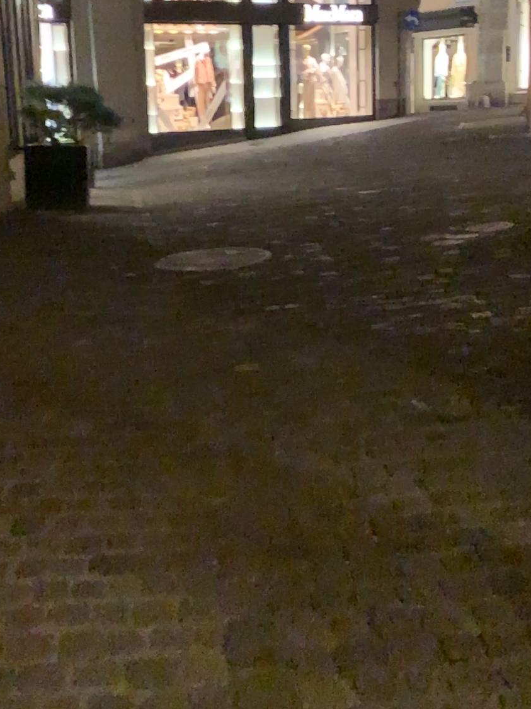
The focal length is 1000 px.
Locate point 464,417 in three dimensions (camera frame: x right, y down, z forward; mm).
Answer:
(656, 204, 3366)

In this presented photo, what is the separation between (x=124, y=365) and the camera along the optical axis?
154 inches

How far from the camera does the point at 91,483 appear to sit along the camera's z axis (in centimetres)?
298

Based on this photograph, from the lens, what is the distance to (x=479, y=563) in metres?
2.56

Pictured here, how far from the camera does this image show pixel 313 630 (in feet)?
7.68

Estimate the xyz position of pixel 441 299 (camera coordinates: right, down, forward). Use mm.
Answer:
(791, -250, 4539)

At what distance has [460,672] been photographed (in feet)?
7.14

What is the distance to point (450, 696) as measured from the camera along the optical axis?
2.11 meters

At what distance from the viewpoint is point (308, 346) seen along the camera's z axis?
408 cm

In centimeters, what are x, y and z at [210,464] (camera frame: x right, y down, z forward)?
(-17, 33, 311)

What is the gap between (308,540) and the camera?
2699mm

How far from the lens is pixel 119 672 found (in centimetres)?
218
